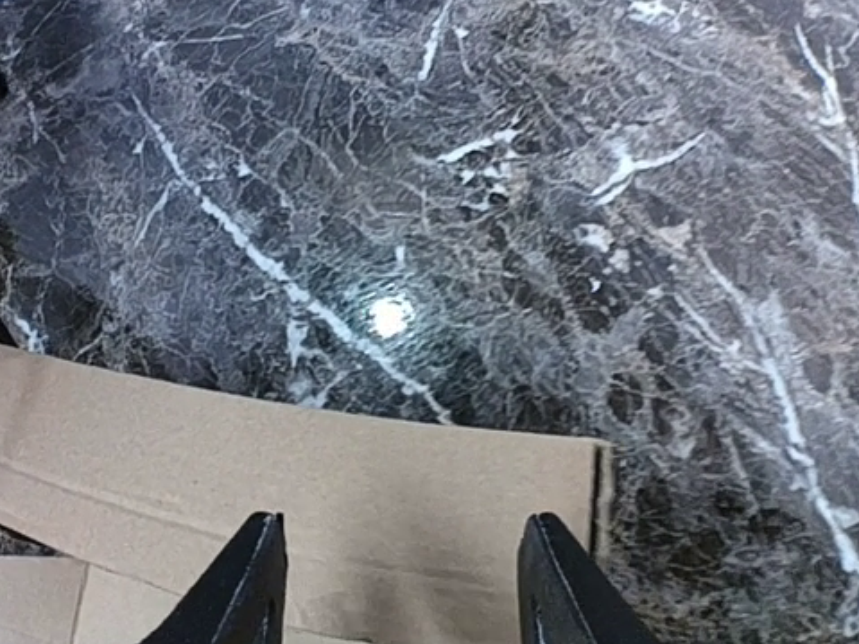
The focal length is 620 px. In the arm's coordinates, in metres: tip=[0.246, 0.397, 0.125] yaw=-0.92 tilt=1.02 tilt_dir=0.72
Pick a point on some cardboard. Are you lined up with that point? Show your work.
Cardboard: at (130, 472)
Going straight down, the gripper lands at: (418, 550)
Offset right in the image ≈ -0.067 m
Offset up in the image ≈ 0.014 m
Image right, in the arm's axes = (cos(yaw), sin(yaw)) = (cos(-0.92), sin(-0.92)) = (0.606, -0.796)
Image up, in the arm's axes = (-sin(yaw), cos(yaw)) = (0.796, 0.606)
Move = offset right × image right + offset up × image up = -0.067 × (0.606, -0.796) + 0.014 × (0.796, 0.606) = (-0.029, 0.062) m
Target = tip + move = (0.246, 0.397) + (-0.029, 0.062) = (0.217, 0.459) m
Distance to move = √((-0.029)² + 0.062²) = 0.068 m
Lined up (within 0.02 m)? 0.068 ≥ 0.02, so no
